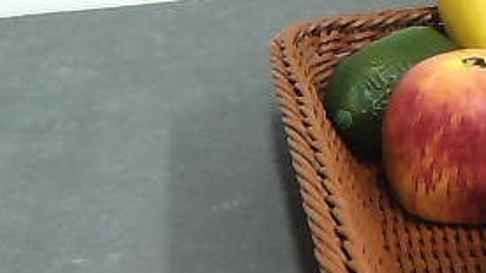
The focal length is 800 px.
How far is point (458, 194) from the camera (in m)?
0.328
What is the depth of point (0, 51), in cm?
64.5
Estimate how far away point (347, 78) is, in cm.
38.3
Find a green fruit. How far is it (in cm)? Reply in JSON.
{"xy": [365, 80], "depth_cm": 37.7}
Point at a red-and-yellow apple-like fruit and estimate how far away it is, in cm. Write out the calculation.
Location: (471, 125)
Opposite edges: (470, 50), (470, 222)
Size in the image = 222 - 50 = 172 px
Physical size ≈ 7.1 cm
Distance from the camera = focal length · physical size / size in the image = 800 · 7.1 / 172 = 33.0 cm
